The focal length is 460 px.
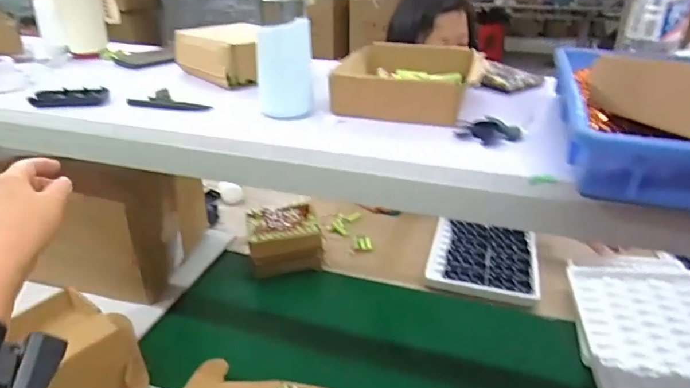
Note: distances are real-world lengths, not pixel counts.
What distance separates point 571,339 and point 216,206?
0.957 metres

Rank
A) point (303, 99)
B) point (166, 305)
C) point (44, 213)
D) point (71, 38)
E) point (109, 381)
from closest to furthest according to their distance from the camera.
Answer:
1. point (44, 213)
2. point (303, 99)
3. point (109, 381)
4. point (71, 38)
5. point (166, 305)

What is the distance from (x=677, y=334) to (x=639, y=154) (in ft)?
2.262

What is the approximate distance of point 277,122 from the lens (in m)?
0.579

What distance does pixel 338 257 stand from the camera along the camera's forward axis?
1.138 meters

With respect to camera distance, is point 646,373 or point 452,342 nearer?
point 646,373

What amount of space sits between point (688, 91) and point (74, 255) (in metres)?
1.186

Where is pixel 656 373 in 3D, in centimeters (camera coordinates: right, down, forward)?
(52.4, 30.2, 76.5)

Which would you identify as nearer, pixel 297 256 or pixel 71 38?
pixel 71 38

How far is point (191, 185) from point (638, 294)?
0.984m

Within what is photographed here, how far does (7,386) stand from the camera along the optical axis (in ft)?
1.046

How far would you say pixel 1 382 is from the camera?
0.316 m

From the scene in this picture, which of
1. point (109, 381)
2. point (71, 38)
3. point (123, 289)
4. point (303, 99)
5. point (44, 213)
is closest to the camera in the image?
point (44, 213)

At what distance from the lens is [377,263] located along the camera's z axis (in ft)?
3.726

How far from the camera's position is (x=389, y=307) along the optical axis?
1.119 metres

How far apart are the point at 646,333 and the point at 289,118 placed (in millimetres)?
756

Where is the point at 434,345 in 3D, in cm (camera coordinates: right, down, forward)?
(21.1, 35.6, 107.2)

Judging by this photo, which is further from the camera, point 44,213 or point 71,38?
point 71,38

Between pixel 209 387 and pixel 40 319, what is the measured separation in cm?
33.6

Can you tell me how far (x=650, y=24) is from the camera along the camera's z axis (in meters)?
0.597

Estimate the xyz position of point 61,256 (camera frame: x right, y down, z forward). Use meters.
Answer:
(-0.669, 0.147, 1.076)

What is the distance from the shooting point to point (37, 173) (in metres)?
0.449

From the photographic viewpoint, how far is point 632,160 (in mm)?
355
